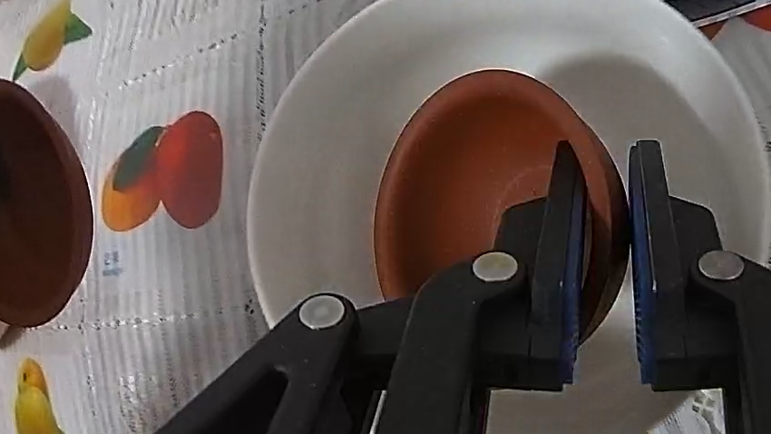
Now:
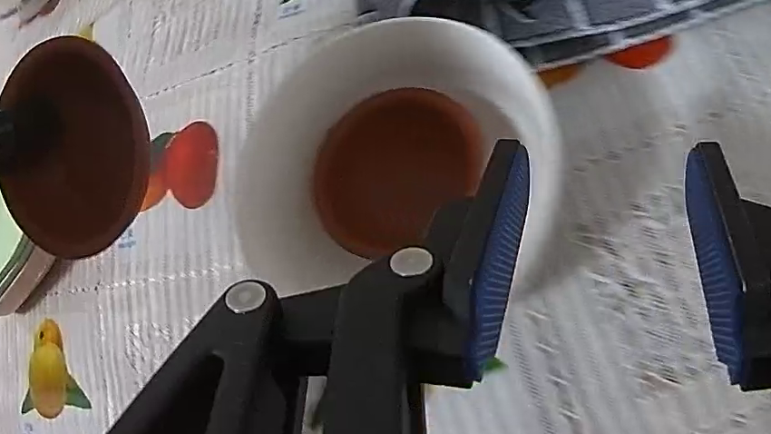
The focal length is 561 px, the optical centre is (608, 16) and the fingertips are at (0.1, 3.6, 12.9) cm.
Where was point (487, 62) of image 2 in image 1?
[631, 16]
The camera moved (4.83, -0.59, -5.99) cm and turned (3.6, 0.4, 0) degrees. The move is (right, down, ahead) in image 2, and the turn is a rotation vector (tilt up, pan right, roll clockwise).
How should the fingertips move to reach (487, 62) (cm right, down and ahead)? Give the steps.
Same point in image 1: (631, 16)
Lens distortion: small
Without the rotation = (631, 16) rotated by (-3.6, -0.4, 0) degrees = (627, 51)
Shift in x = 627 - 487 = 140 px
Pixels from centre = 627 - 608 = 19 px
Depth = (focal length × move right - pixels from centre × move ahead) / shift = (561 × 4.83 - 19 × (-5.99)) / 140 = (2709.63 - (-113.81)) / 140 = 2823.44 / 140 = 20.2 cm
Right of the camera = (x - centre x) × depth / focal length = (487 - 608) × 20.2 / 561 = -4.4 cm
Down from the camera = (y - centre y) × depth / focal length = (62 - 16) × 20.2 / 561 = 1.7 cm
Offset = (right, down, depth) - fingertips = (-4.4, 1.7, 20.2) - (0.1, 3.6, 12.9) = (-4.5, -1.9, 7.3) cm
Would the fingertips close on that exact spot? no
